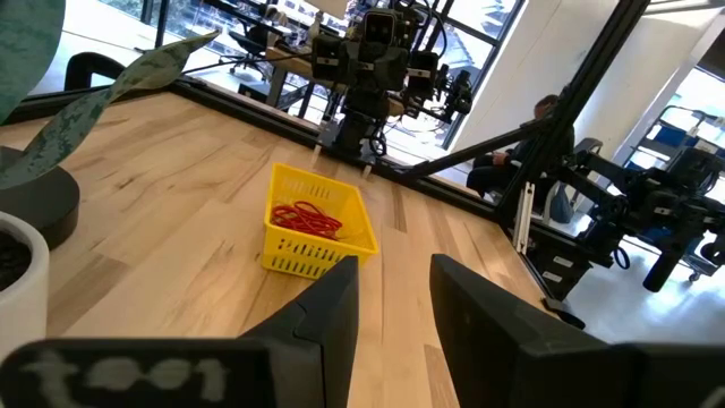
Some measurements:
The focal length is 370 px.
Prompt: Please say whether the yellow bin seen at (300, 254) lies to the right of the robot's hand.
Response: no

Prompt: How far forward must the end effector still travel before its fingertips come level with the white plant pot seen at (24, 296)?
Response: 5.0 cm more.

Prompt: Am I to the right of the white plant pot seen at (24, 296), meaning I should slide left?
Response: yes

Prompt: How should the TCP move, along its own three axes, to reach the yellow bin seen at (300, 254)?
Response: The gripper should go 7.2 cm to the left, 10.5 cm down and 21.7 cm forward.

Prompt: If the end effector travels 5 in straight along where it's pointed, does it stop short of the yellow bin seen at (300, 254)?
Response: yes

